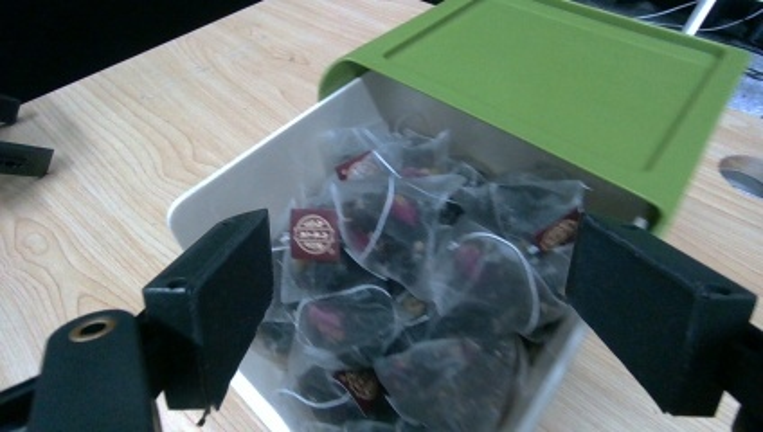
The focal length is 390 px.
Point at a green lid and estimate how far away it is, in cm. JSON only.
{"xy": [607, 87], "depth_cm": 16.5}
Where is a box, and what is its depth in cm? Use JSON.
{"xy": [402, 78], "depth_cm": 16.5}
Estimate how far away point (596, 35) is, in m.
0.196
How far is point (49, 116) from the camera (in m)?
0.365
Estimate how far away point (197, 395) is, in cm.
6.7
